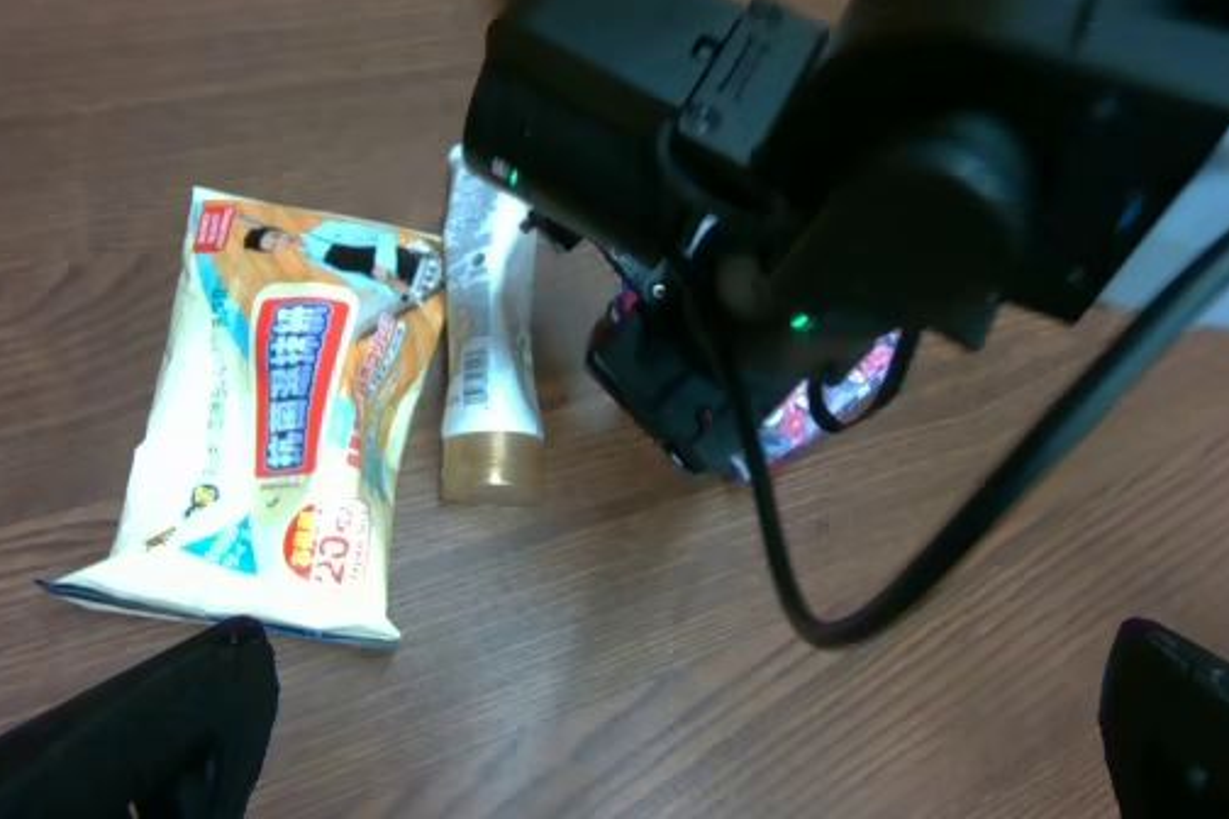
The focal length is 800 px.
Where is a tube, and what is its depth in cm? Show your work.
Location: (484, 357)
Edges: (449, 324), (529, 324)
Span in the image = 529 - 449 = 80 px
Physical span ≈ 3.8 cm
Depth = focal length × physical span / span in the image = 800 × 3.8 / 80 = 38.0 cm
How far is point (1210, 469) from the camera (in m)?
0.532
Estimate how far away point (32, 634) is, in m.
0.327
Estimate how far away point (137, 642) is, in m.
0.336
